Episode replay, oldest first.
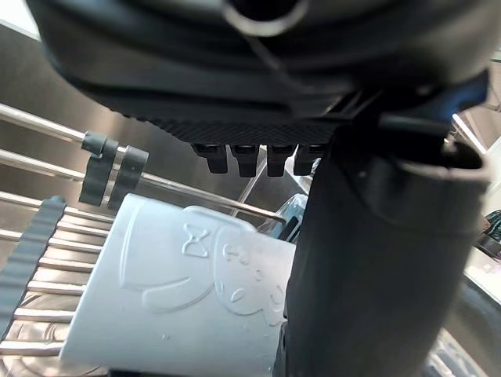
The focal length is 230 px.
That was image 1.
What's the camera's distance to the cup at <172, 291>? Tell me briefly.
The camera is 0.098 m from the cup at <172, 291>.
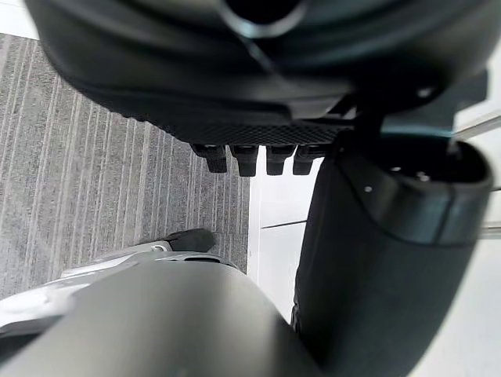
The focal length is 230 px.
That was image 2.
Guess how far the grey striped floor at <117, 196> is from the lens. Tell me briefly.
Depth: 0.574 m.
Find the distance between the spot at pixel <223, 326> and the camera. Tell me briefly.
0.078 m or so.
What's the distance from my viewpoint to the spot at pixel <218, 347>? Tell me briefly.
Around 0.070 m.
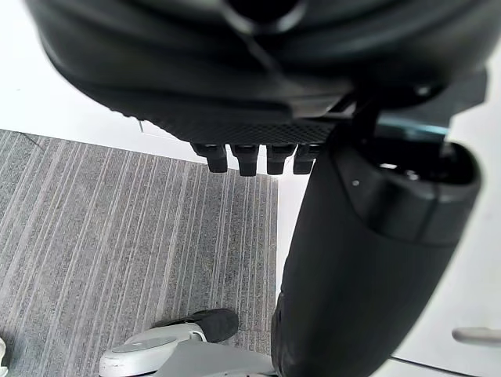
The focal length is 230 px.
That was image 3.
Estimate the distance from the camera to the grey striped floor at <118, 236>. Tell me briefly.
Around 0.589 m.
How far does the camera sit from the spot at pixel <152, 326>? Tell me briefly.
Looks like 0.539 m.
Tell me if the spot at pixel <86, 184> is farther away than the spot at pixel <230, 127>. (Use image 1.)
yes
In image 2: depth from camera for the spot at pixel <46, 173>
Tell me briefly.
That's 0.531 m.
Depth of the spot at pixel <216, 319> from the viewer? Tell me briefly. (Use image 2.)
0.081 m, roughly.
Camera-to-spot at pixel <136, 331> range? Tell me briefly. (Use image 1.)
About 0.087 m from the camera.
